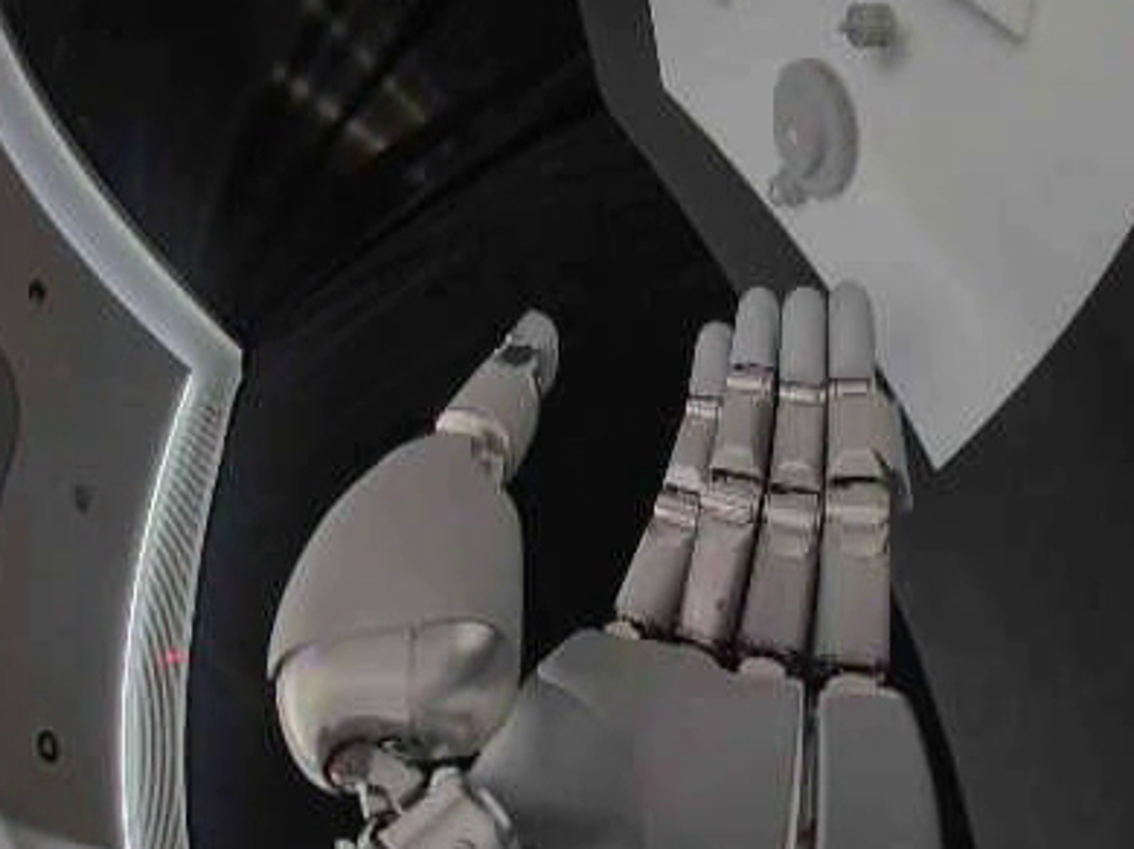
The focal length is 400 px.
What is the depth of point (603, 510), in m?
0.72
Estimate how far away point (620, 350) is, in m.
0.82
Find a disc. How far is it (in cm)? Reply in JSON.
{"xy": [815, 129], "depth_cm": 15.8}
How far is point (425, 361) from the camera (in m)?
0.95
